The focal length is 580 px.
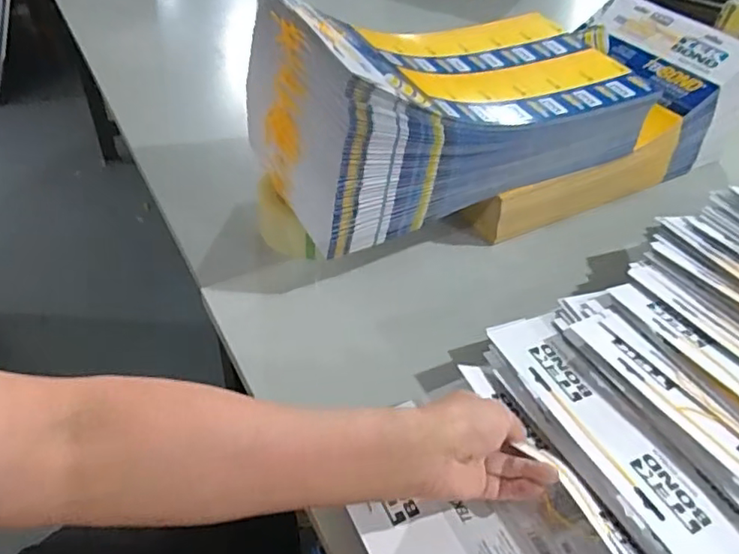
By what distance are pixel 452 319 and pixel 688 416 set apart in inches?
8.81

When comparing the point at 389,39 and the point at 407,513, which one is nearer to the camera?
the point at 407,513

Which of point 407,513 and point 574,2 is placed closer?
point 407,513

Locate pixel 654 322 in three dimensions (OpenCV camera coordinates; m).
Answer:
(0.259, 0.041, 0.542)

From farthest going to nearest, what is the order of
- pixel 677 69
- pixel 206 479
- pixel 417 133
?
pixel 677 69 > pixel 417 133 > pixel 206 479

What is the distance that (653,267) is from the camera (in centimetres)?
60.6

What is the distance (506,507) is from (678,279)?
0.30 metres

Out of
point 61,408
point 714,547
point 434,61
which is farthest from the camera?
point 434,61

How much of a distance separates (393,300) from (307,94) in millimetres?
229

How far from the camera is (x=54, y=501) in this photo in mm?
315

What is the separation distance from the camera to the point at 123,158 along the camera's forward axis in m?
1.94

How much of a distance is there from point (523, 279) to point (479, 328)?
9.3 centimetres

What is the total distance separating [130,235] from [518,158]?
149.3 centimetres

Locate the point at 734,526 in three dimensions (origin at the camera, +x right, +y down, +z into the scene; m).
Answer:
(0.257, 0.176, 0.429)

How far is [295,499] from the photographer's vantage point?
14.34 inches

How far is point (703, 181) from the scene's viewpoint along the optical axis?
2.715 feet

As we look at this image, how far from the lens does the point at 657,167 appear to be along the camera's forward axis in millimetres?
770

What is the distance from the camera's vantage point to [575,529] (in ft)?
1.48

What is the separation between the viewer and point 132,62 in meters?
1.80

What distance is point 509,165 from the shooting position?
631 mm

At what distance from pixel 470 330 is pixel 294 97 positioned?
0.966ft

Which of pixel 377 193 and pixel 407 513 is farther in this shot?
pixel 377 193

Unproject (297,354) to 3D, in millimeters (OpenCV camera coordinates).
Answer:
(-72, 77, 578)
